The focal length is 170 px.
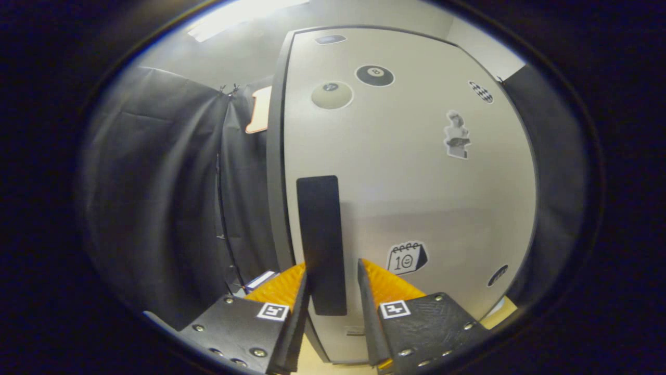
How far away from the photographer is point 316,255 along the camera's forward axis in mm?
120

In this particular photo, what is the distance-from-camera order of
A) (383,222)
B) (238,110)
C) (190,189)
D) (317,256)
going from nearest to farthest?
1. (317,256)
2. (383,222)
3. (190,189)
4. (238,110)

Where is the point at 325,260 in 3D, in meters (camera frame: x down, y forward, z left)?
(0.057, 0.120, 0.009)

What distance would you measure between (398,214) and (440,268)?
0.294 feet

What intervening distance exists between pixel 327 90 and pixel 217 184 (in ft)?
2.817

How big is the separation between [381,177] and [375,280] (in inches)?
3.88

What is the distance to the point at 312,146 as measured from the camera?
0.156 metres

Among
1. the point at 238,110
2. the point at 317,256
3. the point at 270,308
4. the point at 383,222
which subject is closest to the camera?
the point at 270,308

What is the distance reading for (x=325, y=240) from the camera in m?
0.120

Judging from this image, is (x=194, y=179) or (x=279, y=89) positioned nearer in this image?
(x=279, y=89)

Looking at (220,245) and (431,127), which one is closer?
(431,127)

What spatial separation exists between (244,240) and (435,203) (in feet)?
2.775

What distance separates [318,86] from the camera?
15.7 cm

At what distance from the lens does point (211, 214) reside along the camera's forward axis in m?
0.703

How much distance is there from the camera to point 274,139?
159 millimetres

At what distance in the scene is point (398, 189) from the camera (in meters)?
0.147

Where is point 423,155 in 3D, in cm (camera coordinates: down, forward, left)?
(-4.2, 14.5, -8.2)

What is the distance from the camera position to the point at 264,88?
0.787 metres

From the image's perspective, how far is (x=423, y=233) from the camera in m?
0.144

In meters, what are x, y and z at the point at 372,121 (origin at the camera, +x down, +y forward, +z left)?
(-0.082, 0.151, -0.034)

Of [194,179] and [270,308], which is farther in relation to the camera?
[194,179]

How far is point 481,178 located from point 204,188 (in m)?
0.998

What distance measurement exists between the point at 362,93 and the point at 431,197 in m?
0.141
